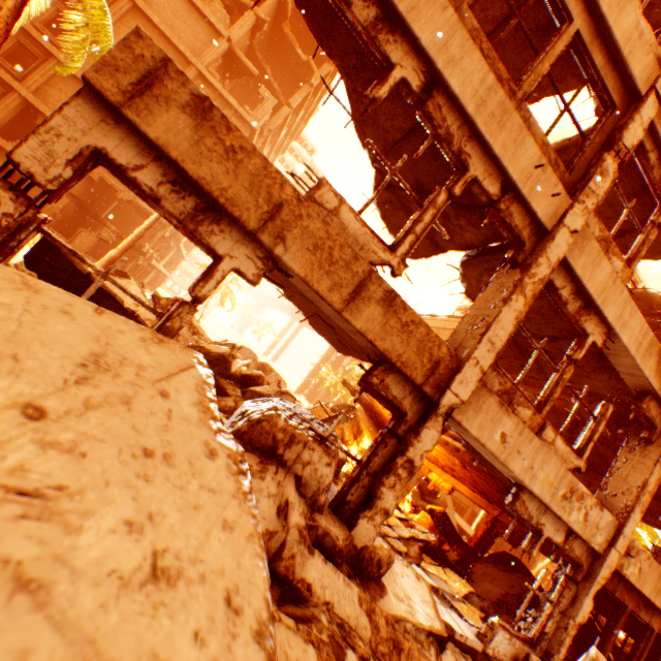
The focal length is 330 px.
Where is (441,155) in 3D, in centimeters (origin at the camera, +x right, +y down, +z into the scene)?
(178, -281, 530)

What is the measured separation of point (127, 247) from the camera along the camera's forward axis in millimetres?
15625

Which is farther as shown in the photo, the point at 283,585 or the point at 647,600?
the point at 647,600

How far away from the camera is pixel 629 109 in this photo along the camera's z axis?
5.34m

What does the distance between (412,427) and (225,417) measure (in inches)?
165

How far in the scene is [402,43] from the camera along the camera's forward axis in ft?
12.6

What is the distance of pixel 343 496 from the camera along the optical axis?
162 inches

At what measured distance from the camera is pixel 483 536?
1225 centimetres

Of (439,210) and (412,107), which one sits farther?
(412,107)

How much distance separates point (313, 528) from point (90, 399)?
2708 millimetres

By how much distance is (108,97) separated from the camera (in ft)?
9.16

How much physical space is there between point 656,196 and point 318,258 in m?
6.73

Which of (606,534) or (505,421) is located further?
(606,534)

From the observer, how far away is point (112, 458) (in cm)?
152

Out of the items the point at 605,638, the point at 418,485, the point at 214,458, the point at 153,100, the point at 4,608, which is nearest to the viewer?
the point at 4,608

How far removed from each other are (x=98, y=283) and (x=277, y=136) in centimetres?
3780

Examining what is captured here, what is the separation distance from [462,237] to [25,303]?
659 centimetres

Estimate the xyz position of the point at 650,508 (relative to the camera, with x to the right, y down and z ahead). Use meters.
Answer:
(9.71, 5.41, 10.04)

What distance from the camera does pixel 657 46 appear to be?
5.51 metres

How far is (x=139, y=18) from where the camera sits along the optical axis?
71.4 ft

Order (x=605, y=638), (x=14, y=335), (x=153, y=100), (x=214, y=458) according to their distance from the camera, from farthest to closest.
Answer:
(x=605, y=638)
(x=153, y=100)
(x=214, y=458)
(x=14, y=335)

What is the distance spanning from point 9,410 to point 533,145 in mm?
5960

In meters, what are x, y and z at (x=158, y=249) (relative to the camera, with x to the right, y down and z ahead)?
(-14.62, -6.89, 28.09)
